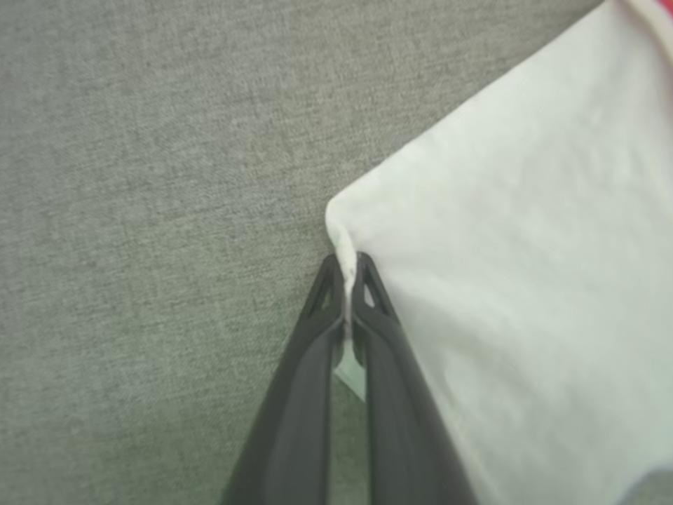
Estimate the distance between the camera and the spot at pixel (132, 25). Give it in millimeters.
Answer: 99 millimetres
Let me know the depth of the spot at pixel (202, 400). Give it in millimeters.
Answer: 99 millimetres
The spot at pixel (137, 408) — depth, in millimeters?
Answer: 100 millimetres
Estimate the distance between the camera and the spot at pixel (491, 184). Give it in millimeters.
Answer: 96 millimetres
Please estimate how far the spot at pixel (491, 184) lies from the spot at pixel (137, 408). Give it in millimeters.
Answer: 121 millimetres
